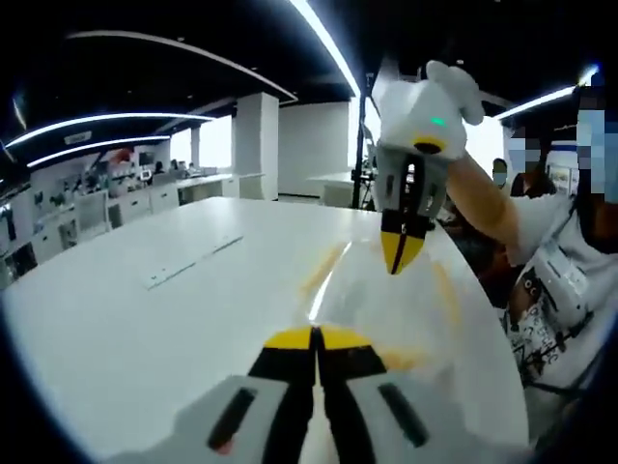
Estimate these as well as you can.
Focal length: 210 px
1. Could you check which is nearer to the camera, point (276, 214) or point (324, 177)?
Point (276, 214).
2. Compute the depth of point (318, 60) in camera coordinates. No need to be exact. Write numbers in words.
Two hundred fifty-seven centimetres.
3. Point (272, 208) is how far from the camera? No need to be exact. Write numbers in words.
Eighty-four centimetres.
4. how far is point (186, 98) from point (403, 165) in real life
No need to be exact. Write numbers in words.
Five hundred nine centimetres.
